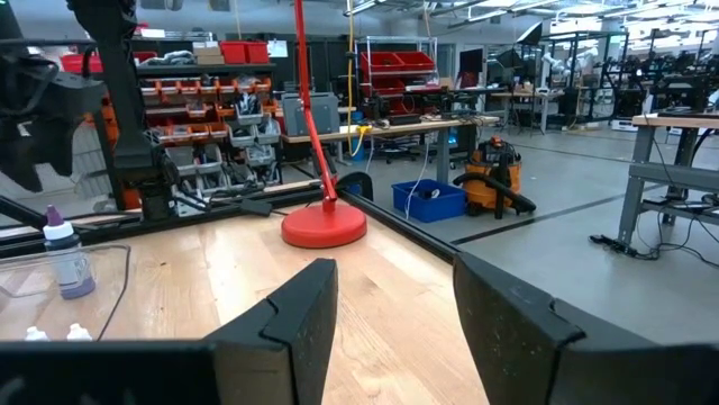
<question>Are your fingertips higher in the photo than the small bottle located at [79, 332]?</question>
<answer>Yes</answer>
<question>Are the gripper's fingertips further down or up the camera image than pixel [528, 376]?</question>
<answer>Up</answer>
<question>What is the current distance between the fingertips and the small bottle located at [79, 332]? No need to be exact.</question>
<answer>Around 0.36 m</answer>
